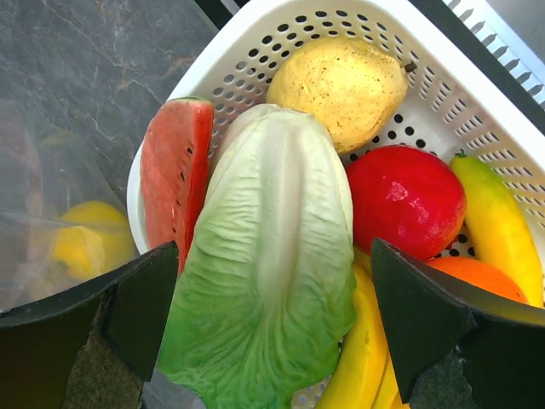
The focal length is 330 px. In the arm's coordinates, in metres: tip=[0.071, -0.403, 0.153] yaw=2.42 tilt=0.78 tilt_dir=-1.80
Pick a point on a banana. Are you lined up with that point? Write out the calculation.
Banana: pixel (498, 225)
Spot straight below the gripper: (281, 242)
Error right in the image ≈ 0.100 m
Error up in the image ≈ -0.005 m, after correcting for the viewing angle (in raw pixels, the point is above the landing spot)
Image right, in the arm's axes = (cos(yaw), sin(yaw)) = (cos(2.42), sin(2.42)) = (-0.751, 0.661)
Image up, in the arm's axes = (-sin(yaw), cos(yaw)) = (-0.661, -0.751)
Move = error right * image right + error up * image up = 0.100 * (-0.751, 0.661) + (-0.005) * (-0.661, -0.751) = (-0.072, 0.070) m
Target = tip + move = (0.071, -0.403) + (-0.072, 0.070) = (-0.001, -0.333) m
Distance to move = sqrt((-0.072)^2 + 0.070^2) = 0.100 m
Lined up (within 0.02 m)? 0.100 >= 0.02, so no
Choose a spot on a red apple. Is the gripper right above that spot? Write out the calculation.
Red apple: pixel (404, 196)
Spot straight below the gripper: (281, 242)
Error right in the image ≈ 0.048 m
Error up in the image ≈ 0.015 m
Image right, in the arm's axes = (cos(yaw), sin(yaw)) = (cos(2.42), sin(2.42)) = (-0.751, 0.661)
Image up, in the arm's axes = (-sin(yaw), cos(yaw)) = (-0.661, -0.751)
Move = error right * image right + error up * image up = 0.048 * (-0.751, 0.661) + 0.015 * (-0.661, -0.751) = (-0.046, 0.020) m
Target = tip + move = (0.071, -0.403) + (-0.046, 0.020) = (0.025, -0.383) m
Distance to move = sqrt((-0.046)^2 + 0.020^2) = 0.050 m
Lined up (within 0.02 m)? 0.050 >= 0.02, so no
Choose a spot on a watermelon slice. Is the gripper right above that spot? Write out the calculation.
Watermelon slice: pixel (174, 179)
Spot straight below the gripper: (281, 242)
Error right in the image ≈ -0.080 m
Error up in the image ≈ 0.023 m
Image right, in the arm's axes = (cos(yaw), sin(yaw)) = (cos(2.42), sin(2.42)) = (-0.751, 0.661)
Image up, in the arm's axes = (-sin(yaw), cos(yaw)) = (-0.661, -0.751)
Move = error right * image right + error up * image up = -0.080 * (-0.751, 0.661) + 0.023 * (-0.661, -0.751) = (0.045, -0.070) m
Target = tip + move = (0.071, -0.403) + (0.045, -0.070) = (0.116, -0.473) m
Distance to move = sqrt(0.045^2 + (-0.070)^2) = 0.083 m
Lined up (within 0.02 m)? 0.083 >= 0.02, so no
